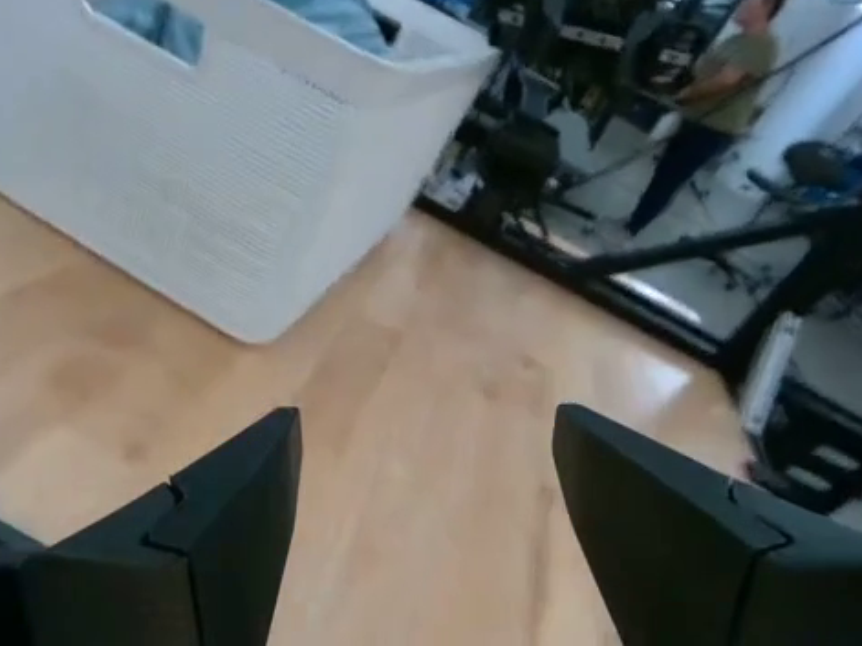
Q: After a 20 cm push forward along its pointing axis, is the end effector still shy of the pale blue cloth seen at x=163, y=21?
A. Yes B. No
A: A. Yes
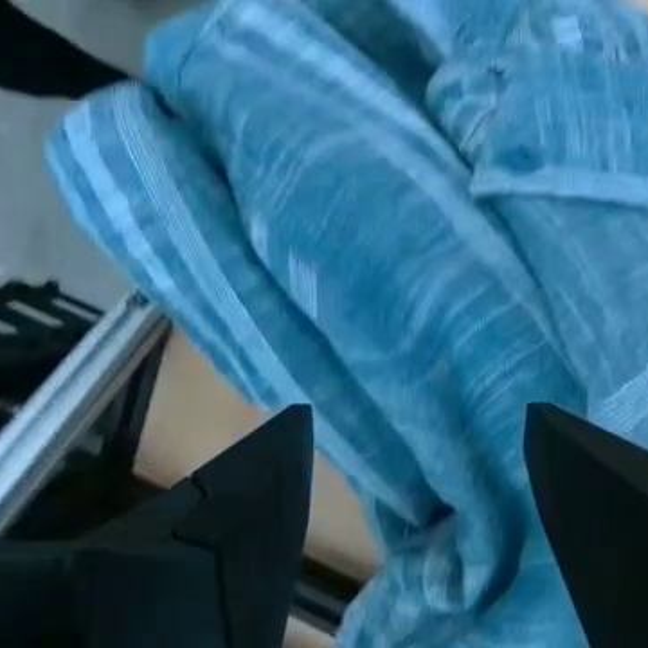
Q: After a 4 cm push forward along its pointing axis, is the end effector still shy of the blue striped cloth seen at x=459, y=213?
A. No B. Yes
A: B. Yes
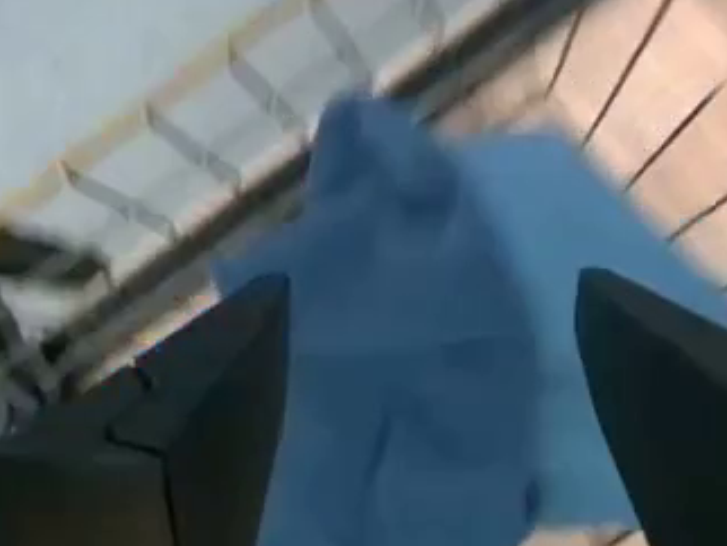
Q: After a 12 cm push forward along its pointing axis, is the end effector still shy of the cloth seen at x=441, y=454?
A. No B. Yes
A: A. No
